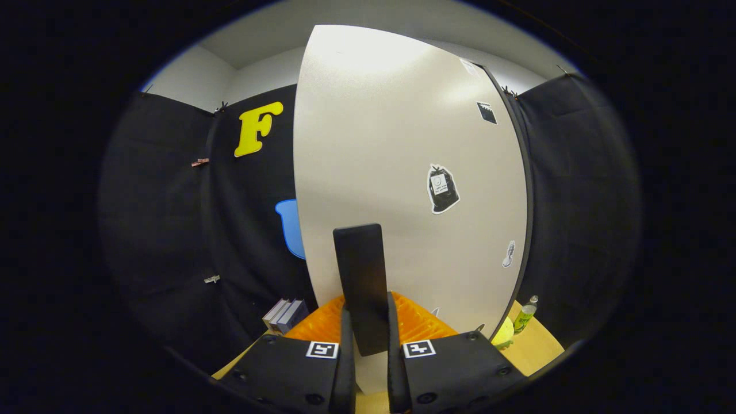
**Compute the depth of the flat black upright handle near 360,270 in camera coordinates.
[A] 10.8 cm [B] 5.6 cm**
A

**What's the z-distance of the surface at 360,285 from the camera?
[A] 21.8 cm [B] 10.9 cm [C] 2.7 cm [D] 5.4 cm**
B

**please estimate depth for the surface at 218,229
[A] 177.7 cm [B] 108.3 cm [C] 40.2 cm [D] 66.0 cm**
D

**Check: the surface at 276,221 nearer than 40 cm to camera?
[A] No [B] Yes**
A

**What's the z-distance of the surface at 377,268 from the camera?
[A] 16.4 cm [B] 7.5 cm [C] 11.1 cm [D] 5.1 cm**
C

**what depth is the surface at 364,283 at
[A] 10.9 cm [B] 7.7 cm [C] 5.4 cm [D] 3.8 cm**
A

**I'm wondering how far the flat black upright handle near 360,270 is from the surface at 360,285.**
1.2 cm.

